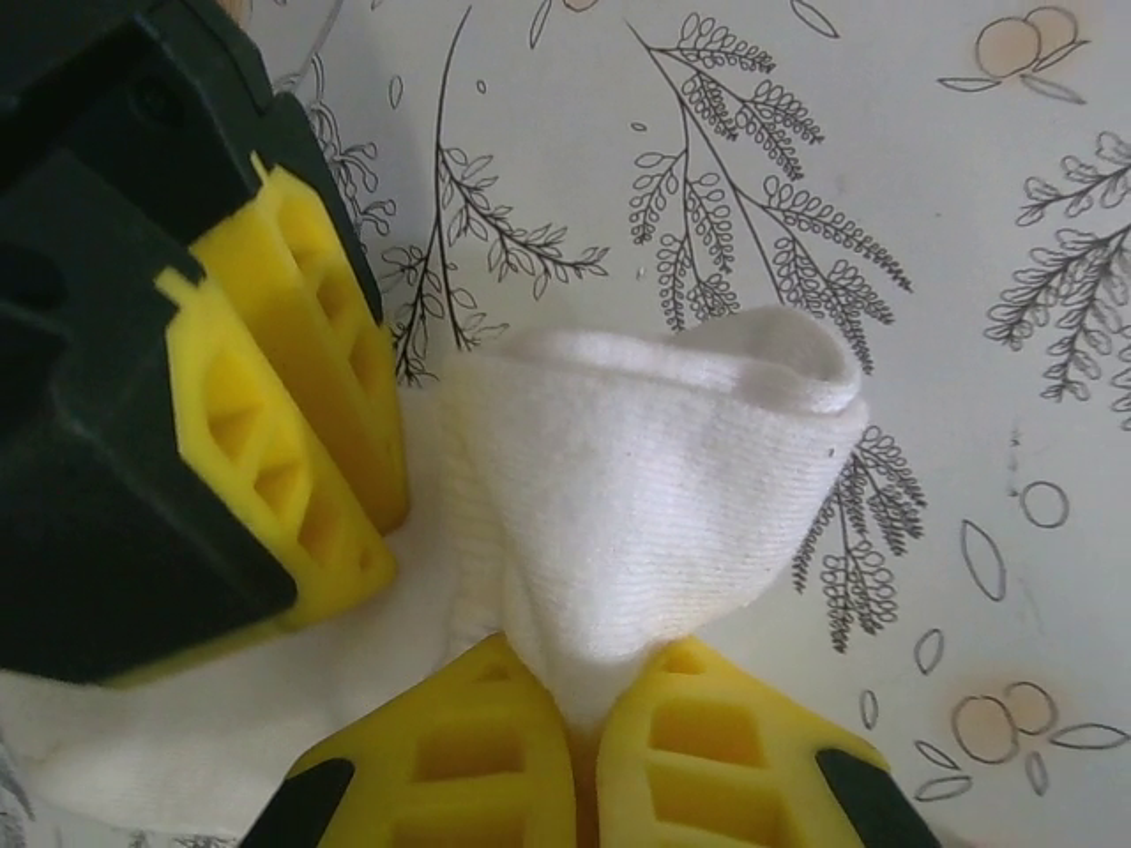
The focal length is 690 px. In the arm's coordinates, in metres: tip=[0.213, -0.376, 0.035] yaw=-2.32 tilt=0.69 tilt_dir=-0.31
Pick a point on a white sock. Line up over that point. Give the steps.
White sock: pixel (654, 479)
Where the gripper would land: (623, 655)
Gap right in the picture ≈ 0.013 m
Gap up in the picture ≈ 0.026 m
Picture right, in the arm's axes = (cos(yaw), sin(yaw)) = (cos(-2.32), sin(-2.32)) = (-0.681, -0.732)
Picture up, in the arm's axes = (-sin(yaw), cos(yaw)) = (0.732, -0.681)
Move = gap right * picture right + gap up * picture up = 0.013 * (-0.681, -0.732) + 0.026 * (0.732, -0.681) = (0.010, -0.027) m
Target = tip + move = (0.213, -0.376) + (0.010, -0.027) = (0.223, -0.403) m
Length of the move = sqrt(0.010^2 + (-0.027)^2) = 0.029 m
Lined up before moving (within 0.02 m)? 0.029 >= 0.02, so no
